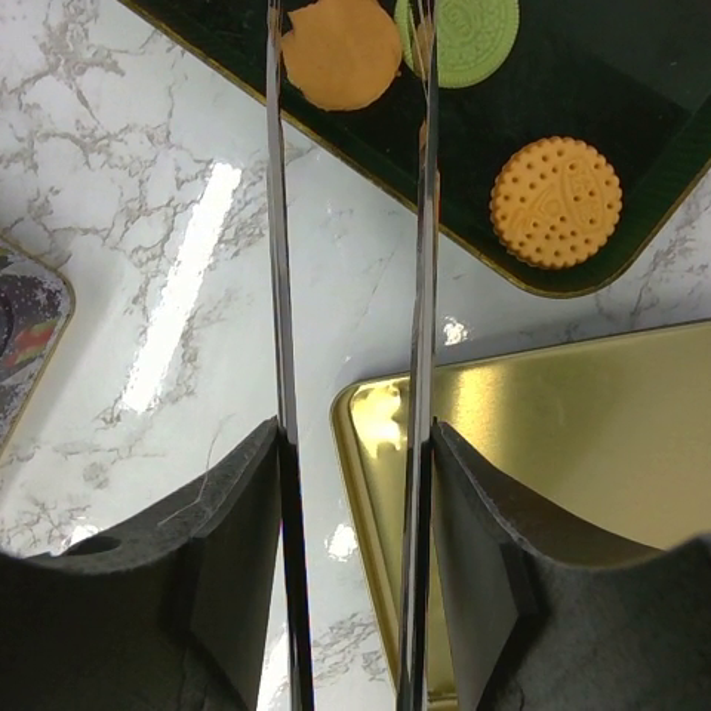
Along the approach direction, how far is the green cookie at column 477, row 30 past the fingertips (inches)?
5.5 in ahead.
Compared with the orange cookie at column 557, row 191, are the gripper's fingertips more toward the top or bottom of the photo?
The gripper's fingertips are closer to the bottom edge than the orange cookie at column 557, row 191.
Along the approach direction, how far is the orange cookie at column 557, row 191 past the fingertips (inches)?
4.1 in ahead.
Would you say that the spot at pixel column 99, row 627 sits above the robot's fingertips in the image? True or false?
False.
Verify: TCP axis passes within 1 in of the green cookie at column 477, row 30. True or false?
false
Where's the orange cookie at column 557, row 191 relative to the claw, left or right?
right
